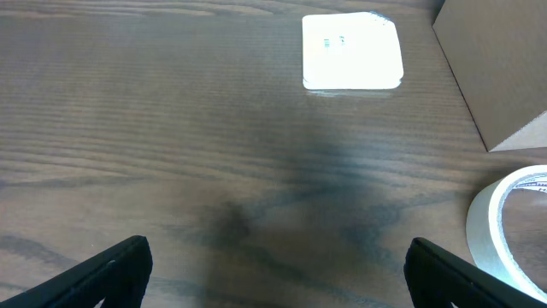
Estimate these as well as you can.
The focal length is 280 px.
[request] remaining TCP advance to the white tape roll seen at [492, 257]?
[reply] 1.7 inches
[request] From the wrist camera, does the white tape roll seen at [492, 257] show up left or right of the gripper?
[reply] Right
